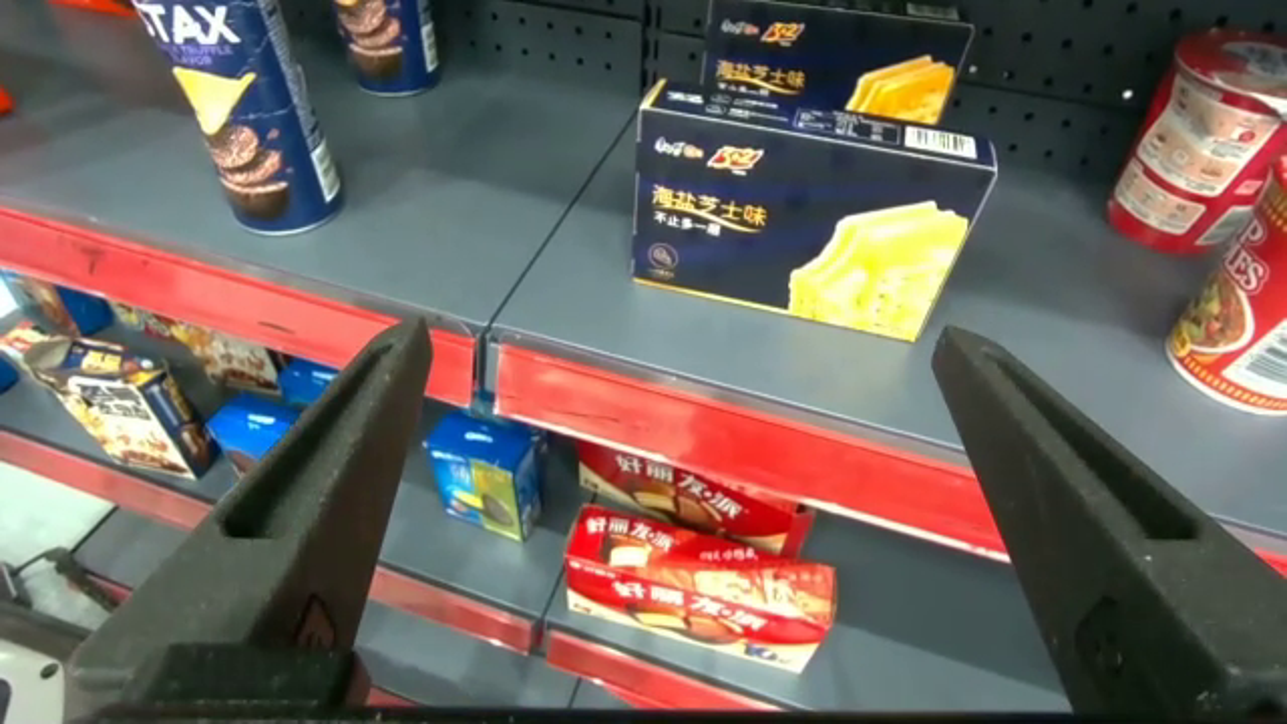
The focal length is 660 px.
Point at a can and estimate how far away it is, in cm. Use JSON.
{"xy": [222, 39], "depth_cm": 31.5}
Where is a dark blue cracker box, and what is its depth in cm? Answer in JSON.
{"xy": [807, 208], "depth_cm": 33.5}
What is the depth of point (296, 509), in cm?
7.9
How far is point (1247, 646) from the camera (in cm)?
6.4
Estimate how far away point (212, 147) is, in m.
0.361
